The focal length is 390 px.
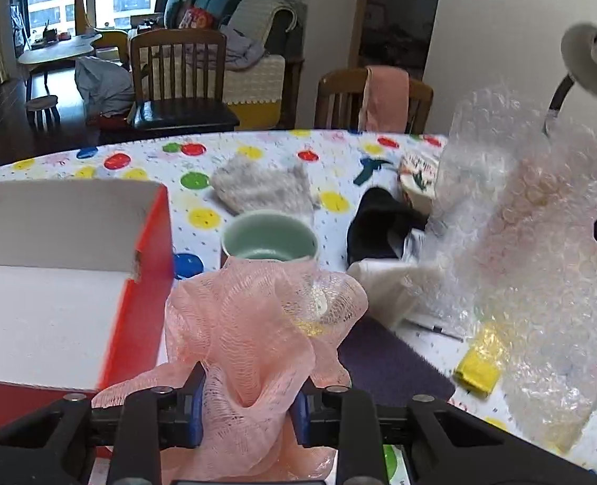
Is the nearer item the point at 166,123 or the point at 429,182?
the point at 429,182

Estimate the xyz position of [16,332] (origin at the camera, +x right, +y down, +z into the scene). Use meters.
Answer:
(-0.267, 0.081, 0.301)

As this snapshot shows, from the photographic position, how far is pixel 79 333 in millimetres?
317

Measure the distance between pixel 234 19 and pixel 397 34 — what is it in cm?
191.3

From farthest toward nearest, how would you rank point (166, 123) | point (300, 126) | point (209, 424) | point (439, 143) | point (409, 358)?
point (300, 126) > point (166, 123) > point (439, 143) > point (409, 358) > point (209, 424)

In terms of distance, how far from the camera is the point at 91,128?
243.8cm

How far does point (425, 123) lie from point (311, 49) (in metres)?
1.06

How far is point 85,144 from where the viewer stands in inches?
87.97

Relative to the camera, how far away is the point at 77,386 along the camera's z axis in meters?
0.27

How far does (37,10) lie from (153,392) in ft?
16.95

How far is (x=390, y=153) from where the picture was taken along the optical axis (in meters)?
0.72

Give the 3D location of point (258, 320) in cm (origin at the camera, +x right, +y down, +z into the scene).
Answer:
(-1.3, 2.6, 12.9)

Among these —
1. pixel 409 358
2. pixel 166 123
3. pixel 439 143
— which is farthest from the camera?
pixel 166 123

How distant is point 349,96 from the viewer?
1206mm

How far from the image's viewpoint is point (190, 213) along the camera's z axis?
1.593 feet

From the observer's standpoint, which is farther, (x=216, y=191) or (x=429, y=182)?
(x=429, y=182)

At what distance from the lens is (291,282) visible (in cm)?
14.2

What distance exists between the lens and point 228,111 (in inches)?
65.31

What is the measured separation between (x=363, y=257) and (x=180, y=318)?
318 millimetres

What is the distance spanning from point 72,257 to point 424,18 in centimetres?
374.1

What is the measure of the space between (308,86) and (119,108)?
118.7cm

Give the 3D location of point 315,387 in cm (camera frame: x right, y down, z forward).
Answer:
(0.6, 4.3, 11.3)

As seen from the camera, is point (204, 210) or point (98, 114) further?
point (98, 114)
